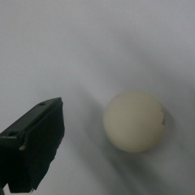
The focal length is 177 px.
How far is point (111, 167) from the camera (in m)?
0.13
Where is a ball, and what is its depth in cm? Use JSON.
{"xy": [134, 121], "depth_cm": 10.4}
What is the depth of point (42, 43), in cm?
15.6
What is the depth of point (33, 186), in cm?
6.6
